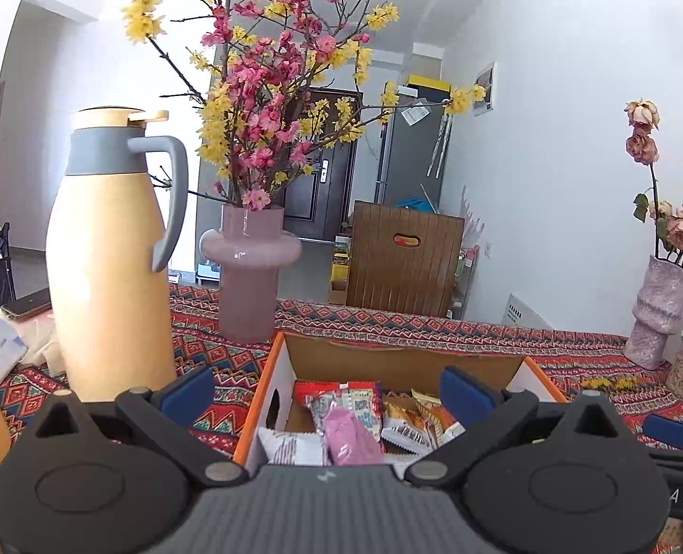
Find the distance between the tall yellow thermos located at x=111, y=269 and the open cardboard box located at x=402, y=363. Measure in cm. It's about 34.0cm.
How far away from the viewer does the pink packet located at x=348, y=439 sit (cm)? Somewhere near 24.5cm.
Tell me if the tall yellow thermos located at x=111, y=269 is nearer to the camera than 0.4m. Yes
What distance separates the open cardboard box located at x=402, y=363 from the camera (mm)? Estimated at 421mm.
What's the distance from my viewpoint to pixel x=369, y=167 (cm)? It's about 453.7cm away.
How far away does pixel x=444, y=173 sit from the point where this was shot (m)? Approximately 2.950m.
